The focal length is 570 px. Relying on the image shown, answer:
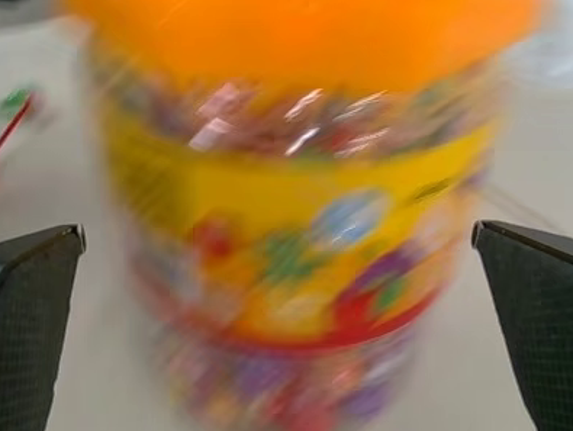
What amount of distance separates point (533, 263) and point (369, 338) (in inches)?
3.68

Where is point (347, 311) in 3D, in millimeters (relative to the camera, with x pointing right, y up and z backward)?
(17, -27, -161)

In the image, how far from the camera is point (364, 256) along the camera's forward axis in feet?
0.482

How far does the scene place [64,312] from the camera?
0.092 meters

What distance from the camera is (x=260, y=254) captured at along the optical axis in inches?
5.68

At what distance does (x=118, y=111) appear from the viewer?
0.455 feet

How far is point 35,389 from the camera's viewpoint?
0.077 m

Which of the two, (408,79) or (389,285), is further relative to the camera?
(389,285)

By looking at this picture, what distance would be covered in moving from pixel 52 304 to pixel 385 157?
76 millimetres

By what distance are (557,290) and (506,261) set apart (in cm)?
1.7

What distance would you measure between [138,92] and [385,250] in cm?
7.2

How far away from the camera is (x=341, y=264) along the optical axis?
147 millimetres

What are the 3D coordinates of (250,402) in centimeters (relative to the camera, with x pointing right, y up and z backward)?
(-1.3, -6.4, -19.6)

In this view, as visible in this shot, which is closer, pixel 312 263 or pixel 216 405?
pixel 312 263

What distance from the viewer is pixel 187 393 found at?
0.210 m

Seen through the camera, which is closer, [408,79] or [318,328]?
[408,79]

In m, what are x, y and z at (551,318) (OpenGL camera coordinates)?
(0.037, -0.014, -0.081)

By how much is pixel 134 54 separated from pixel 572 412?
0.105 meters

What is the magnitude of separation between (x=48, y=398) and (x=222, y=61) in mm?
70

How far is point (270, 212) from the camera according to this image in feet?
0.444

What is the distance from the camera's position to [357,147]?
12.5 centimetres
